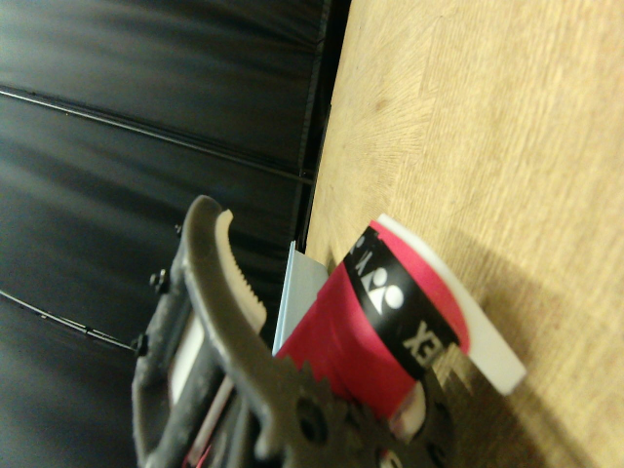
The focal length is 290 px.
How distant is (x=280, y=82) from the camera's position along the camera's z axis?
61.3 centimetres

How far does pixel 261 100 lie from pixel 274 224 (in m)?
0.28

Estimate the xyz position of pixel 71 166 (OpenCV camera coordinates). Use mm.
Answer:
(-528, -104, 667)

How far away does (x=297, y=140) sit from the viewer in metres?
0.64

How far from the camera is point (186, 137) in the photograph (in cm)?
63.9

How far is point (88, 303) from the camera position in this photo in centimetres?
71.0

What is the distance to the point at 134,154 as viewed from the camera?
65.1 cm

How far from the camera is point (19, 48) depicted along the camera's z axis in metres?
0.63

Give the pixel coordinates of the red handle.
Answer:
[375, 328]

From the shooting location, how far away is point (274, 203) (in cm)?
66.3

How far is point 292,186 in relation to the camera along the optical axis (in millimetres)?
655

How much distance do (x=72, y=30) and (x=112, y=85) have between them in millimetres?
145

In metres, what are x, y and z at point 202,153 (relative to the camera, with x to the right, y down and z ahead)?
(-0.213, -0.128, 0.644)

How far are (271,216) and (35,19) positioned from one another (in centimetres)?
68.4

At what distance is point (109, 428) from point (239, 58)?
0.84m
